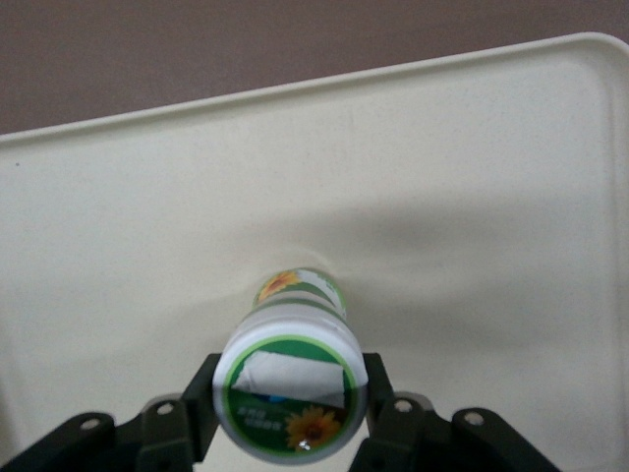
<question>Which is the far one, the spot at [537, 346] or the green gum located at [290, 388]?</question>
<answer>spot at [537, 346]</answer>
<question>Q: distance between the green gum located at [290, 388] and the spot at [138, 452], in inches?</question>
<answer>2.1</answer>
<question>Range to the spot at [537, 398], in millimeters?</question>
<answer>226</answer>
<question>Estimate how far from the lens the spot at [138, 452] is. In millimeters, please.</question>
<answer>84</answer>
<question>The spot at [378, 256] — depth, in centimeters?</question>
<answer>21.4</answer>
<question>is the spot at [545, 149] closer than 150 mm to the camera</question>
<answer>no</answer>
